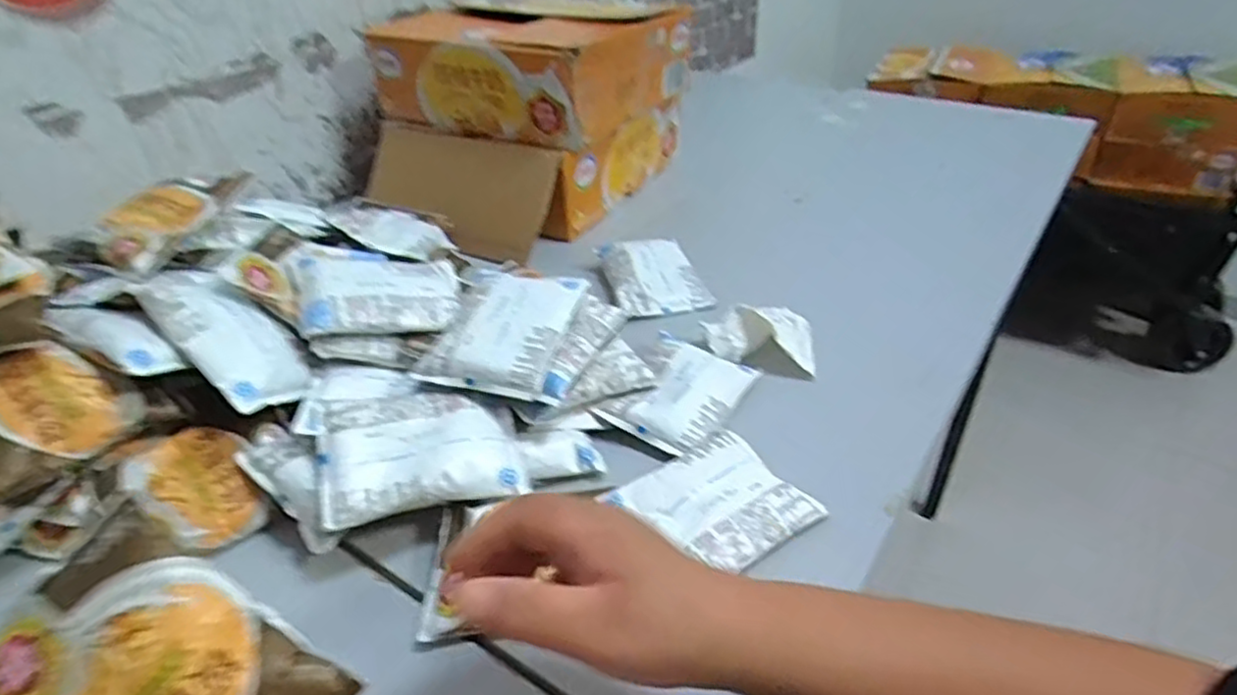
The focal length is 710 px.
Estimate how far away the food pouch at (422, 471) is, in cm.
48.1
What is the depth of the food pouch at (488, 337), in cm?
54.0
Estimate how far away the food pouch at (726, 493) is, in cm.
48.4
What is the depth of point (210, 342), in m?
0.51
